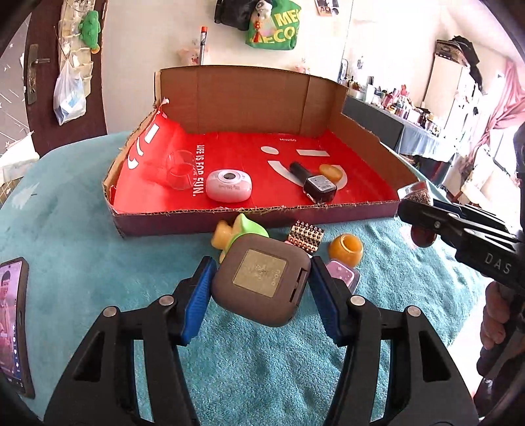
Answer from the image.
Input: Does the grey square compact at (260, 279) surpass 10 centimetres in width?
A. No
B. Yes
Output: A
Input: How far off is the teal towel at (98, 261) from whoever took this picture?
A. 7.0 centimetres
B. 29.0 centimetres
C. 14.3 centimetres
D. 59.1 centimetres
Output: C
